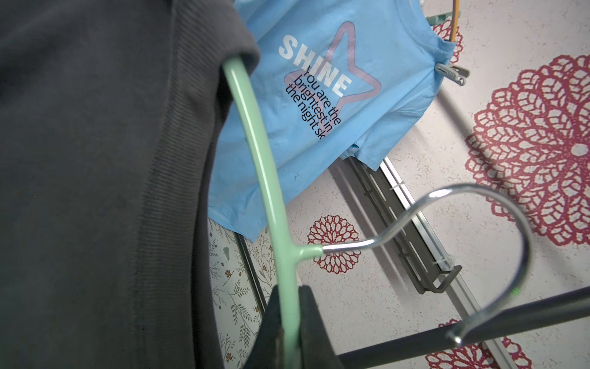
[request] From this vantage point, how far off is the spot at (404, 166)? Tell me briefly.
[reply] Approximately 56.6 centimetres.
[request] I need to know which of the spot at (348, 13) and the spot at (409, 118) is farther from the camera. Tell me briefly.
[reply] Probably the spot at (409, 118).
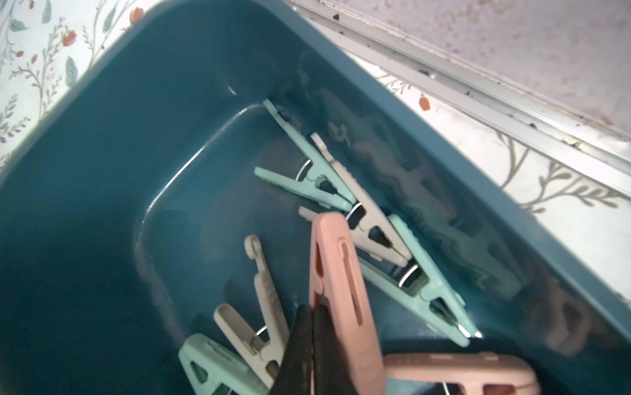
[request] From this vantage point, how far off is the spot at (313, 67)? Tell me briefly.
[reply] Approximately 8.2 centimetres.
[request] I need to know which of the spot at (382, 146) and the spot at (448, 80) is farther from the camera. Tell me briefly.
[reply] Probably the spot at (448, 80).
